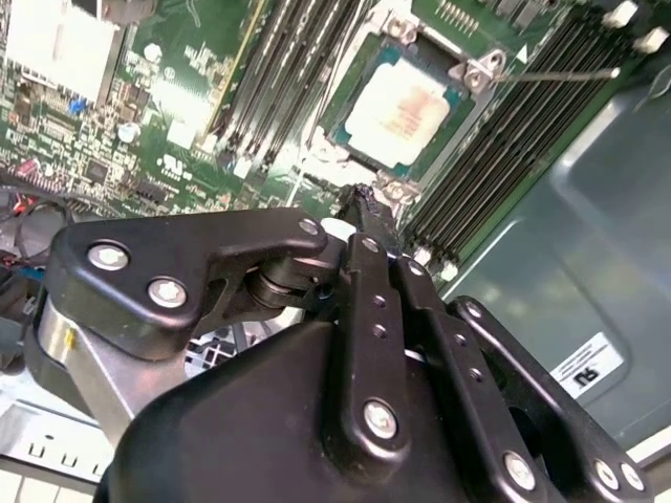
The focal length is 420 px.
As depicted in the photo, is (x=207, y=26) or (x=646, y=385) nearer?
(x=646, y=385)

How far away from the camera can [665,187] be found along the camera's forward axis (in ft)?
0.546

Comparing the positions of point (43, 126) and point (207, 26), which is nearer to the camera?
point (207, 26)

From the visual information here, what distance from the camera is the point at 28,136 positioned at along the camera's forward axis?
22.9cm

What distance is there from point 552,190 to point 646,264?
7.8 centimetres

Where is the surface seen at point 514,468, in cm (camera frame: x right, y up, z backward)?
(2.9, -3.6, -6.7)

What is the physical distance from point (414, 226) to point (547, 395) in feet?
0.513

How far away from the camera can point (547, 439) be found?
9.6cm

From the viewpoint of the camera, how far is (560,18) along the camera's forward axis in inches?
7.64

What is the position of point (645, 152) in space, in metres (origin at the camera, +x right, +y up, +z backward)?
(0.140, 0.043, -0.184)

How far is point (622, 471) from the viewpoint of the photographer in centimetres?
8.6

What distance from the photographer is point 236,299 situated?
0.111 meters

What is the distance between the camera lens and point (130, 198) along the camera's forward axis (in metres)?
0.249

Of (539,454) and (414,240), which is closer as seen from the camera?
(539,454)

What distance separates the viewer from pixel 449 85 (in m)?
0.207

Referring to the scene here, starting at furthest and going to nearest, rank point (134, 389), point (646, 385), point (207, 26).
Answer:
point (207, 26), point (646, 385), point (134, 389)

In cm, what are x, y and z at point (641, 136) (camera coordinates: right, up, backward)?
(14.2, 5.2, -19.0)

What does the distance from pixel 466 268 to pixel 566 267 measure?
76mm

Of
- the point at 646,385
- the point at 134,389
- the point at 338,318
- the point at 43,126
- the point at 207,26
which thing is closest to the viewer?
the point at 134,389

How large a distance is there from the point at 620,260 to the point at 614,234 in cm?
1.4

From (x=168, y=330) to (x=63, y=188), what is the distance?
22.8 centimetres

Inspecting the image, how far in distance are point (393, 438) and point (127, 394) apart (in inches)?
1.65

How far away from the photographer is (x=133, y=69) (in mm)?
210
